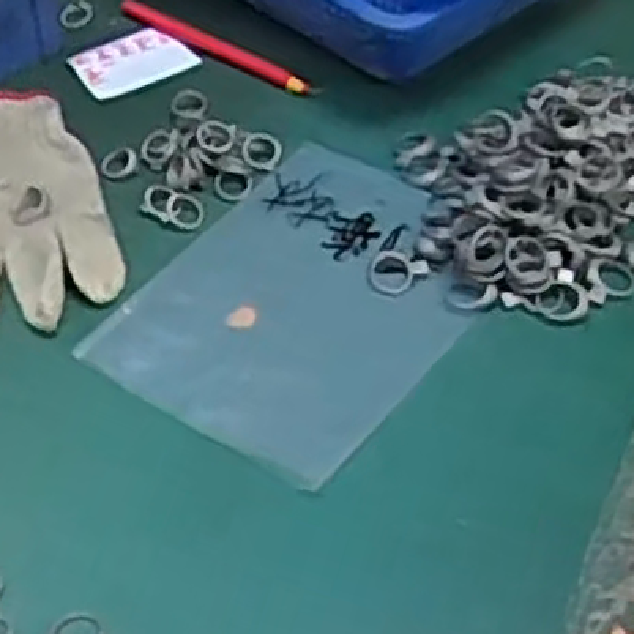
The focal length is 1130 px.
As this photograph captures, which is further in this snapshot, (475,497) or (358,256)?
(358,256)

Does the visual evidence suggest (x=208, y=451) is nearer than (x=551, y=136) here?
Yes

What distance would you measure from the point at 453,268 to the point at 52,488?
0.223 metres

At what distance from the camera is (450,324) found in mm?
558

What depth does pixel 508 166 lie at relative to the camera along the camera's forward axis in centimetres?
58.4

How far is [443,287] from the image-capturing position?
57.5 centimetres

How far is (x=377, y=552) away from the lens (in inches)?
19.26

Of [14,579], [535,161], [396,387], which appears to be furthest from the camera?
[535,161]

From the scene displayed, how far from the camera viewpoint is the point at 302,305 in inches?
22.74

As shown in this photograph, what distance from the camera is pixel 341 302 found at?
1.896 feet

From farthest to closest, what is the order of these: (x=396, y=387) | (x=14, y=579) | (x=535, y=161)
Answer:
1. (x=535, y=161)
2. (x=396, y=387)
3. (x=14, y=579)

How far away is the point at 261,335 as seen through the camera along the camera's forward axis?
1.858 feet

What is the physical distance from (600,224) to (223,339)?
0.662ft

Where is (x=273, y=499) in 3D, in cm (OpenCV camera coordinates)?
(-1.9, 7.8, 49.4)

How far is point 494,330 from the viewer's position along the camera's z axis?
555mm

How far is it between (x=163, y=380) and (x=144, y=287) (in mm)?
63

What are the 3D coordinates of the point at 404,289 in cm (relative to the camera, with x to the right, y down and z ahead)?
(4.4, -1.4, 58.1)

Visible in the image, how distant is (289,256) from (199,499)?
0.522 ft

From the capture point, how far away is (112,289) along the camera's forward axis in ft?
1.894

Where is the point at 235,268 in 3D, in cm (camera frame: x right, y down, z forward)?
(-4.3, -2.5, 59.6)

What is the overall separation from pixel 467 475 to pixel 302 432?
0.247 ft

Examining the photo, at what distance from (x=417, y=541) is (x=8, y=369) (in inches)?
8.33

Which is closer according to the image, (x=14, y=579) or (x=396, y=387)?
(x=14, y=579)
